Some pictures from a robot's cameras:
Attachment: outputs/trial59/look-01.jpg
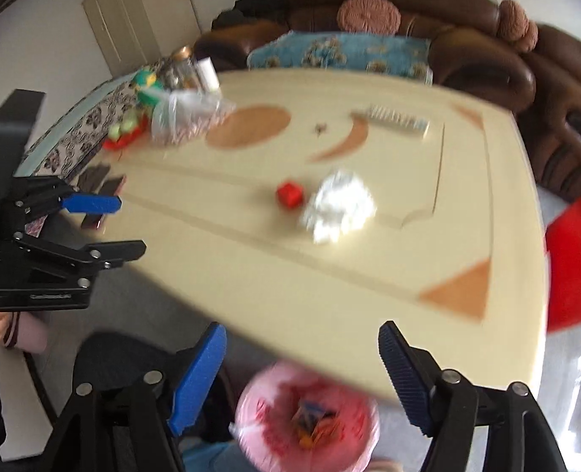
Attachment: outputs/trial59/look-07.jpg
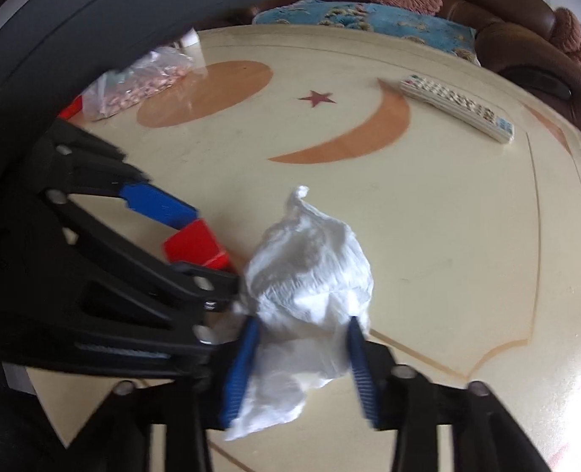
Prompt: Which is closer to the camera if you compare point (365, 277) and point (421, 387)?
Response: point (421, 387)

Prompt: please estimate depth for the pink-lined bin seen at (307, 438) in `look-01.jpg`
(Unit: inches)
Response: approx. 18.8 inches

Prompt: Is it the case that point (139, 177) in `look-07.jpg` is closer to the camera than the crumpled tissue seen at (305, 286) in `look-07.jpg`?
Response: nope

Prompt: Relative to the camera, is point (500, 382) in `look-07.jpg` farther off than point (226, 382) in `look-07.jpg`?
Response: yep

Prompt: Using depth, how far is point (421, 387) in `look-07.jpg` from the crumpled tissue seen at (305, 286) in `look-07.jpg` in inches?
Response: approx. 2.3 inches

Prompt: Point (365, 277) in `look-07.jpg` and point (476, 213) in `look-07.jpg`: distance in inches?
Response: approx. 4.9 inches

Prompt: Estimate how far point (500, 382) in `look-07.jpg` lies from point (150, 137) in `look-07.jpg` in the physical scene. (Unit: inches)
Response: approx. 15.1 inches

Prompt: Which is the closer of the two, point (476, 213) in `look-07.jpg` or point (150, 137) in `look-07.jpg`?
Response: point (476, 213) in `look-07.jpg`

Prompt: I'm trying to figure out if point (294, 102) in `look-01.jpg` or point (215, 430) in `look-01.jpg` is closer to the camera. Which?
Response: point (215, 430) in `look-01.jpg`

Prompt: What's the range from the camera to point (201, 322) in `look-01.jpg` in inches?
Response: approx. 32.2 inches

